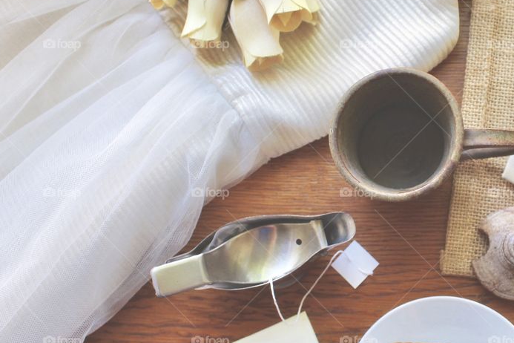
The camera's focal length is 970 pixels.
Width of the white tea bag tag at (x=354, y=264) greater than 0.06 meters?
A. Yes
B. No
B
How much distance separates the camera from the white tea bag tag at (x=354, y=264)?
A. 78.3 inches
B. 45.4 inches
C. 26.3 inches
C
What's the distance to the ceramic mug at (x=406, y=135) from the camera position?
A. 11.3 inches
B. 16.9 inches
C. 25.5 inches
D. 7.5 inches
C
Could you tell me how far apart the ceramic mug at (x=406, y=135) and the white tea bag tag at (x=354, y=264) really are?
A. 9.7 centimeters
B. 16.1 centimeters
A
